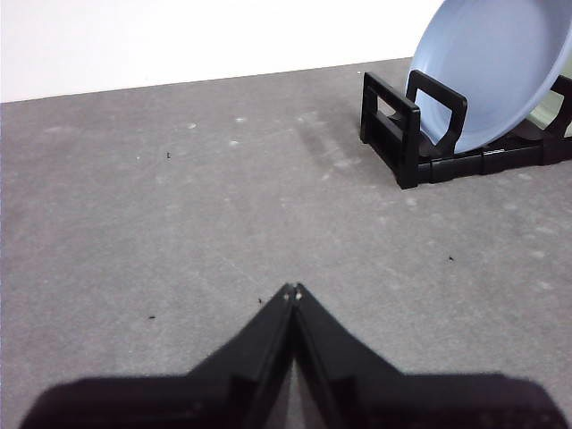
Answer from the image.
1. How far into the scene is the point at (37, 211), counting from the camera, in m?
Close to 0.379 m.
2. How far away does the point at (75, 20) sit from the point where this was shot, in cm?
Maybe 61.1 cm.
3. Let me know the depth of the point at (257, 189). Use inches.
Looks like 15.6 in.
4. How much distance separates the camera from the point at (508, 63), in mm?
The camera is 376 mm from the point at (508, 63).
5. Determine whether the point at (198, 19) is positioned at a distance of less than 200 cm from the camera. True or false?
True
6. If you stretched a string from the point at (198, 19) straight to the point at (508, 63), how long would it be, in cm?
Close to 47.4 cm.
